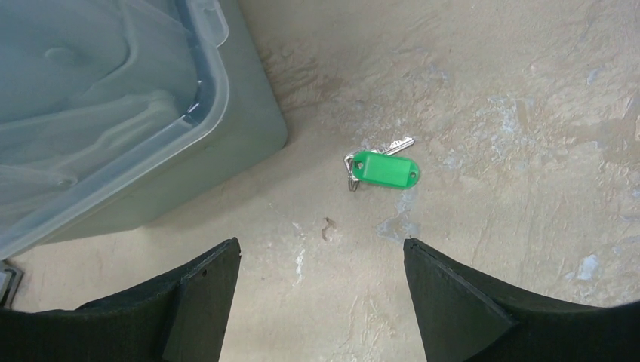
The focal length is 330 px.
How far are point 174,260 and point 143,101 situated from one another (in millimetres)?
189

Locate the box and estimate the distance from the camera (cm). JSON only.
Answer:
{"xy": [113, 113], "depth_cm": 15.2}

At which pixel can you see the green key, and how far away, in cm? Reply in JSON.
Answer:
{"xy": [385, 169], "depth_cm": 23.5}

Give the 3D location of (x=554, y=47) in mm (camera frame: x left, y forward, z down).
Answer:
(-148, 210, -90)

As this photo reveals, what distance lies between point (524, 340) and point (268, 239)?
0.737ft

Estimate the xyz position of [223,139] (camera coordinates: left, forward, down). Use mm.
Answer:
(60, 192, -27)

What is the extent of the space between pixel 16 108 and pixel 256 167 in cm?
16.1

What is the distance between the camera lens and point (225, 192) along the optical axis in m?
0.29

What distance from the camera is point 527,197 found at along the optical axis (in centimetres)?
20.7

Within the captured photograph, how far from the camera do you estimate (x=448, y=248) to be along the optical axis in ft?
0.72

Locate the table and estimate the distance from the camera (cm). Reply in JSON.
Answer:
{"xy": [528, 113], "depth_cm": 21.2}

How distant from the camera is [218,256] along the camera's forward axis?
11.7 cm

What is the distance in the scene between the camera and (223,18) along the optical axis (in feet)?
0.54

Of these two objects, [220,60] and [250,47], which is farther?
[250,47]

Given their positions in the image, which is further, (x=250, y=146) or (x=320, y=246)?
(x=320, y=246)

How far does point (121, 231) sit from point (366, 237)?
247 mm

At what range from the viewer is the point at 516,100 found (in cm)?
21.5

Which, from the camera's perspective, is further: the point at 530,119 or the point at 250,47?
the point at 250,47

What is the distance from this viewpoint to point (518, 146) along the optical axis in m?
0.21

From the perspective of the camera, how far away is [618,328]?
4.4cm
